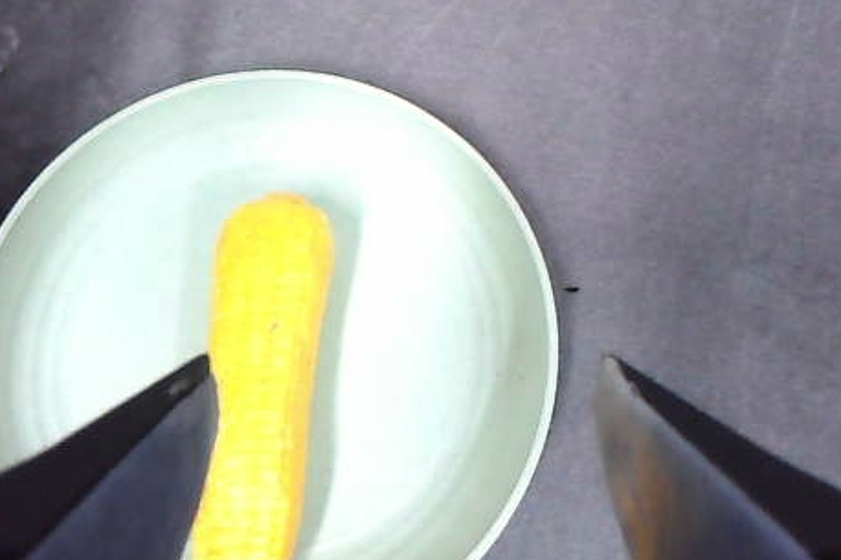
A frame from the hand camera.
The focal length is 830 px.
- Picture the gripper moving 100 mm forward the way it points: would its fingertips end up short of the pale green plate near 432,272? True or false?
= true
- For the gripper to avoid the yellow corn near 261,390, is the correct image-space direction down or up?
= up
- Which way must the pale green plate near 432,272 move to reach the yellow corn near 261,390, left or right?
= left
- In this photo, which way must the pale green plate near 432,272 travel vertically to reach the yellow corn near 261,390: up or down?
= down
